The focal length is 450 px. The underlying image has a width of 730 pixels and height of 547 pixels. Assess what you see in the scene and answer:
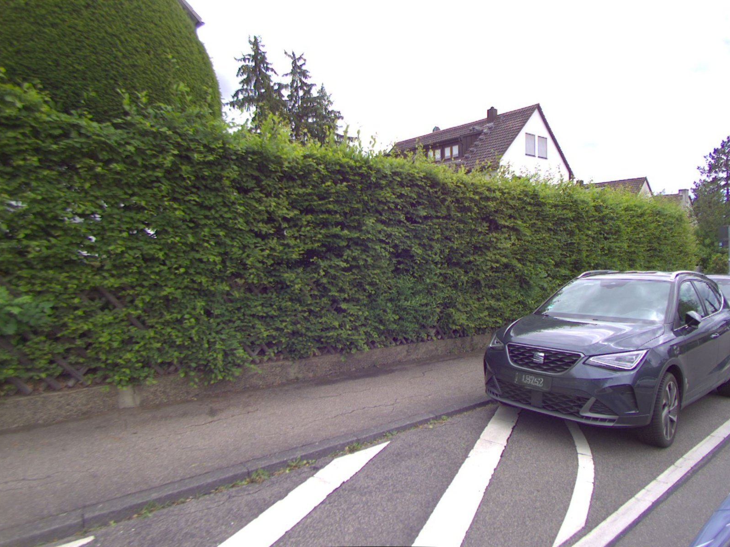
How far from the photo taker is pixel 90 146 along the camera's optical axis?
399cm

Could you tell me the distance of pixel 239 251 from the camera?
5038 mm

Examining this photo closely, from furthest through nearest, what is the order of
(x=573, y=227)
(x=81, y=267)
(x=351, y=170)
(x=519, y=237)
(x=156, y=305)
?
1. (x=573, y=227)
2. (x=519, y=237)
3. (x=351, y=170)
4. (x=156, y=305)
5. (x=81, y=267)

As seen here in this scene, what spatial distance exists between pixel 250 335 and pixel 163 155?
2150 mm

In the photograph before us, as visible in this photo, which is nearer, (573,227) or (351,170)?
(351,170)

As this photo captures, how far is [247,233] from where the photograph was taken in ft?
16.7

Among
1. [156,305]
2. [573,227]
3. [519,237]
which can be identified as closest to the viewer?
[156,305]

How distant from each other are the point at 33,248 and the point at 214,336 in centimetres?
179

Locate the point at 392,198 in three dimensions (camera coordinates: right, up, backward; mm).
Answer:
(383, 980, -6161)

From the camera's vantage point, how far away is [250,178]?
5000 mm

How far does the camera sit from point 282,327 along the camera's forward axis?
5552 millimetres

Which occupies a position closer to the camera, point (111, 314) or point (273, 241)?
point (111, 314)

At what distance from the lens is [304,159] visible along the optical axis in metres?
5.34

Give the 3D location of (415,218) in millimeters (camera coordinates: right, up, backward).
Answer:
(752, 785, -6623)

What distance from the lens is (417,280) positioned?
6.91 metres

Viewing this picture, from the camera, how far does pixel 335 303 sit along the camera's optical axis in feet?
19.9

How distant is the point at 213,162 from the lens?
4676mm

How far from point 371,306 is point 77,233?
358 cm

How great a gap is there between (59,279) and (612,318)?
5.13 meters

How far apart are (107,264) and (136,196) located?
652 millimetres

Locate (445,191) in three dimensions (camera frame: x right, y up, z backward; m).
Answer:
(1.26, 1.22, -6.92)

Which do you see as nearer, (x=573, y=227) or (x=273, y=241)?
(x=273, y=241)

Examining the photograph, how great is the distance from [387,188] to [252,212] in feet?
6.48
